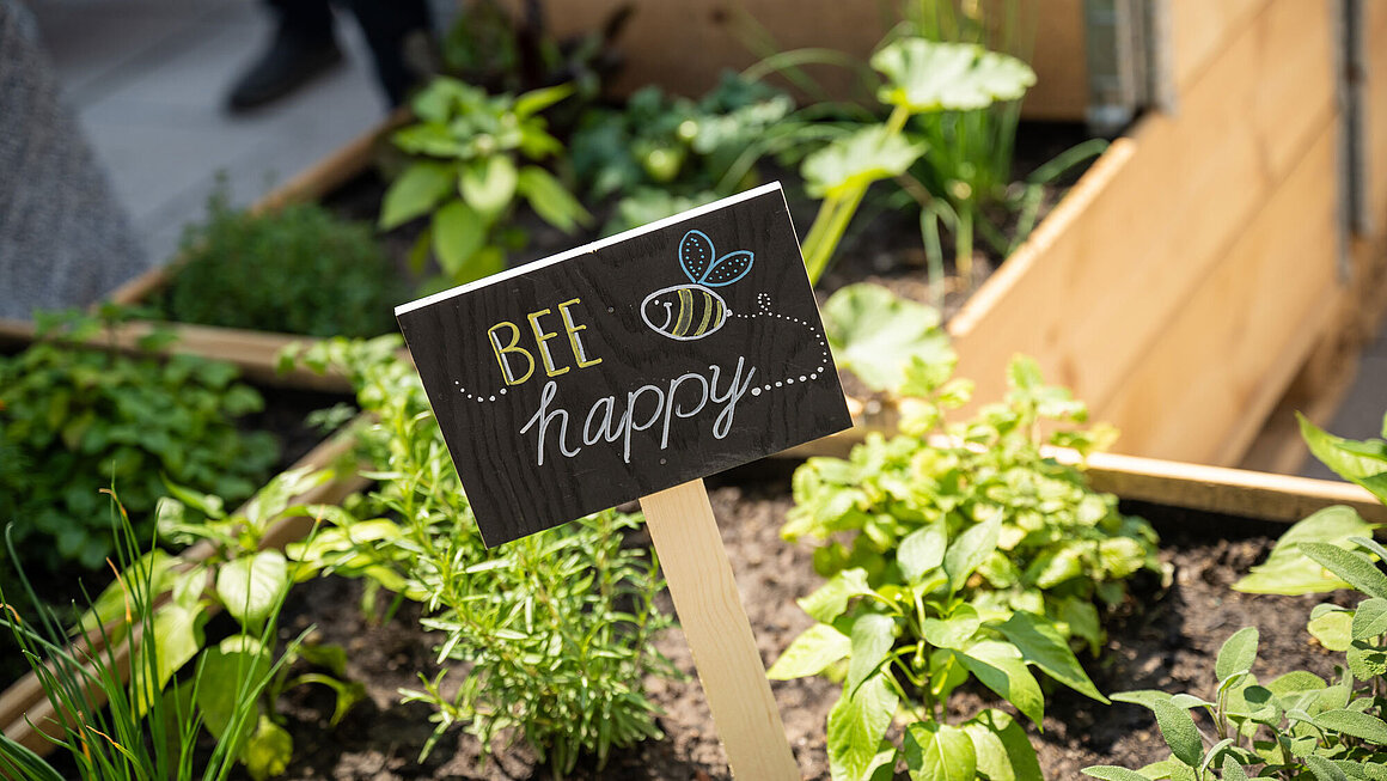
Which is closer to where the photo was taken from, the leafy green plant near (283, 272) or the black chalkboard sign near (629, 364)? That's the black chalkboard sign.
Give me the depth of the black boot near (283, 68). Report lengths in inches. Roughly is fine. Roughly 116 inches.
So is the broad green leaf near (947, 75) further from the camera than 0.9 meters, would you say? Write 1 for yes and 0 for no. 1
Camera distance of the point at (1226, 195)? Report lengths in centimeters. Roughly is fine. The camera is 211 centimeters from the point at (1226, 195).
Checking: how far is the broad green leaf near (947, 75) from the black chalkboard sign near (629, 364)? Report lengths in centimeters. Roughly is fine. About 69 centimeters apart.
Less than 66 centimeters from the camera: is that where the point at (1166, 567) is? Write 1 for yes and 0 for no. 0
